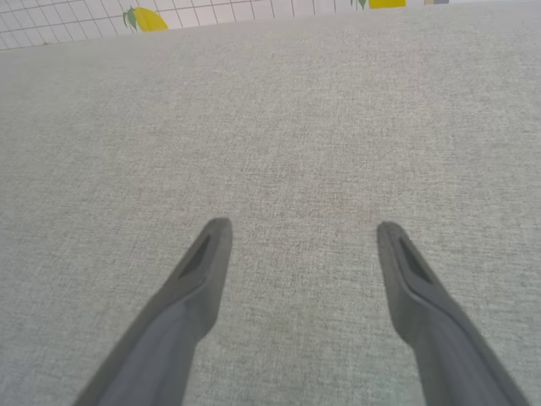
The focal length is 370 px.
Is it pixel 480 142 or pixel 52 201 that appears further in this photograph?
pixel 52 201

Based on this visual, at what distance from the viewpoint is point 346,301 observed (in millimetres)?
145

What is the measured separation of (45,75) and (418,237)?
1.233 feet

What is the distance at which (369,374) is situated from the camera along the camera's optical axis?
0.421 feet

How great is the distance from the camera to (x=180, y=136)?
0.237 m

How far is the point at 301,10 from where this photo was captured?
832mm

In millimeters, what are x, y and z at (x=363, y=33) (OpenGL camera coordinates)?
(80, 145, -306)

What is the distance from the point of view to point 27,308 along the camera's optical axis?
0.177 meters

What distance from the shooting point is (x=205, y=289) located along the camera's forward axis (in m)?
0.083

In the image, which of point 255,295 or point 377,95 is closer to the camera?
point 255,295

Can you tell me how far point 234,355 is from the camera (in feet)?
0.469

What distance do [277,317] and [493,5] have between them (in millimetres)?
336

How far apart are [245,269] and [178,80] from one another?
190 millimetres

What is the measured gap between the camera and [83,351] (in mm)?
159

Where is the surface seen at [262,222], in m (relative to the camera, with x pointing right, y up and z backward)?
(-0.003, -0.009, -0.179)

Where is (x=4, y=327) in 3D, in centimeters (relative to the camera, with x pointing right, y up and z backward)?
(-12.3, -5.7, -17.4)

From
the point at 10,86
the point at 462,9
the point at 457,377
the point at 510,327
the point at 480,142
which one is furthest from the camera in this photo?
the point at 10,86

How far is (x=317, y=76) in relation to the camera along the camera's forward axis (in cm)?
26.0

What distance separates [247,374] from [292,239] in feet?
0.193

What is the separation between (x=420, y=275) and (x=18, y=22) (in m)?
1.289

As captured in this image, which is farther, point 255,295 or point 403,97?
point 403,97

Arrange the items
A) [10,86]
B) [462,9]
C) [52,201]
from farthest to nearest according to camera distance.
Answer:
1. [10,86]
2. [462,9]
3. [52,201]

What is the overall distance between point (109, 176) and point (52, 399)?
12.1 centimetres
